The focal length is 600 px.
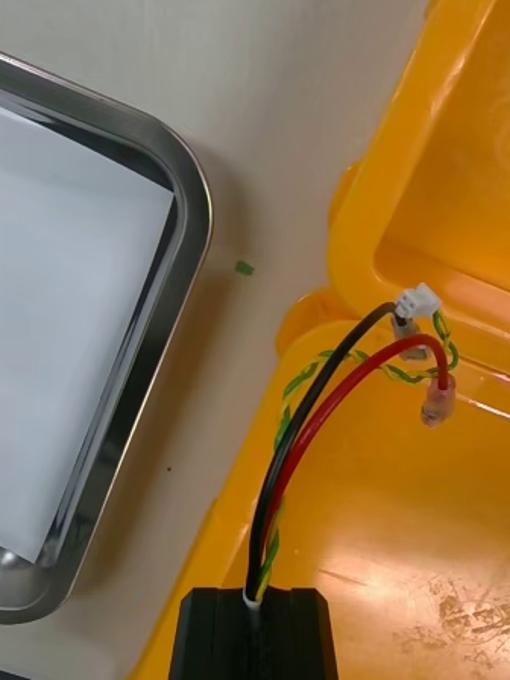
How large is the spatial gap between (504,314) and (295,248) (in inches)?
3.55

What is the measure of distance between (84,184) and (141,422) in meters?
0.12

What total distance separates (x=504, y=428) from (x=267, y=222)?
152 mm

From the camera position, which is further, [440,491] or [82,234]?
[440,491]

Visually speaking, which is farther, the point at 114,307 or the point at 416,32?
the point at 114,307

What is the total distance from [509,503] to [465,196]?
15.9 cm

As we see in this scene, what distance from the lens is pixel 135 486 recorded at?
1.005ft

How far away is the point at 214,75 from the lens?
23.4cm

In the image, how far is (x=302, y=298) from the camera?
26.8 cm

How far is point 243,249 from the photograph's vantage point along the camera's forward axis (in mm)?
260

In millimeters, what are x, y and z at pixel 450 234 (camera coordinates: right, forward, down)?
(84, 255, -45)

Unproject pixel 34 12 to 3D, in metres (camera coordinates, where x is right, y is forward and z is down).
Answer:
(-0.086, 0.227, -0.128)

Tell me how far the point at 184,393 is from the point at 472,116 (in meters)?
0.17

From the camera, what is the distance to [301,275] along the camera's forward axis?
0.26 meters

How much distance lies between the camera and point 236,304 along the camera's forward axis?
270 mm

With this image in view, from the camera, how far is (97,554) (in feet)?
1.06

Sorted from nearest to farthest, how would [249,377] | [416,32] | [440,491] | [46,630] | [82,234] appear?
1. [416,32]
2. [82,234]
3. [249,377]
4. [440,491]
5. [46,630]

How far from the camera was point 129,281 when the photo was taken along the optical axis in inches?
10.19

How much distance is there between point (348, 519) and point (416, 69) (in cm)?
22.0

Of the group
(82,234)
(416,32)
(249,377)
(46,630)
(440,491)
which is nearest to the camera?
(416,32)

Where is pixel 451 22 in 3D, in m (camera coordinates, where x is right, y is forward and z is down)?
(0.056, 0.166, -0.091)

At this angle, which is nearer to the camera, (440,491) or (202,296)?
(202,296)

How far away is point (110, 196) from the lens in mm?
246
